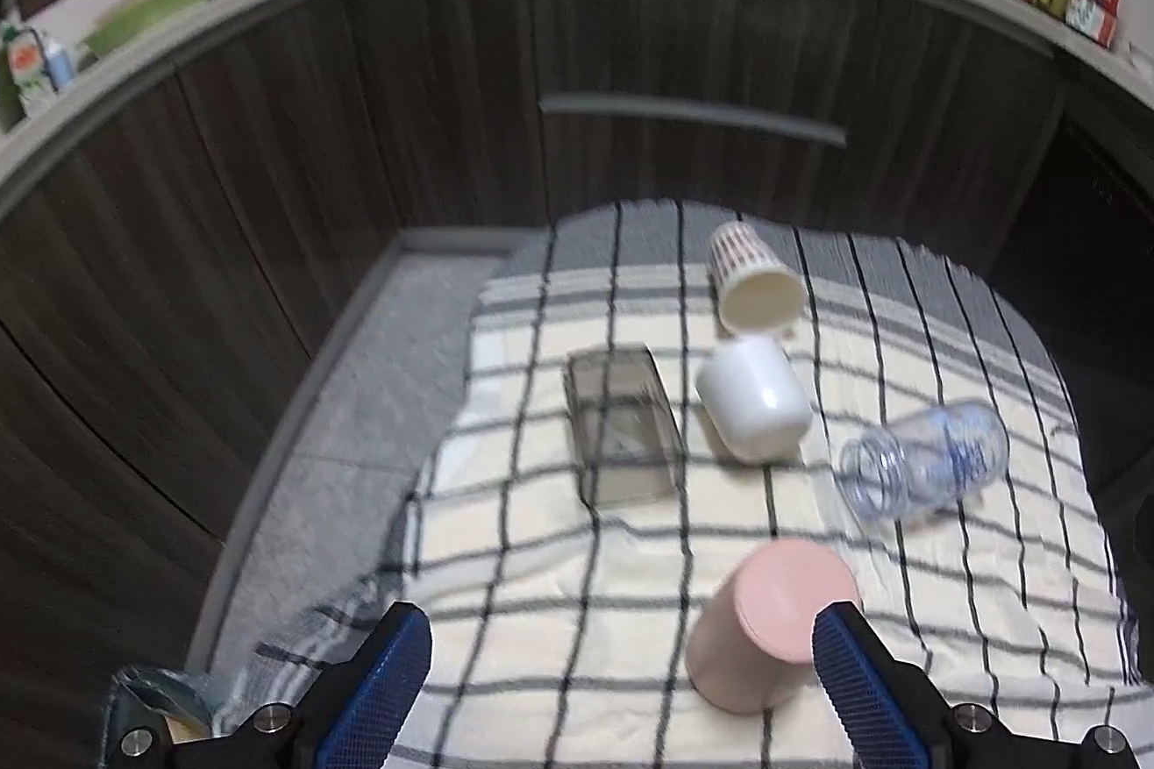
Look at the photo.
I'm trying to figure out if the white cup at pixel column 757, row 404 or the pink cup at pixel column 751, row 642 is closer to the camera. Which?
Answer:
the pink cup
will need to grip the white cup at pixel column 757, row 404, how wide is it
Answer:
6.3 centimeters
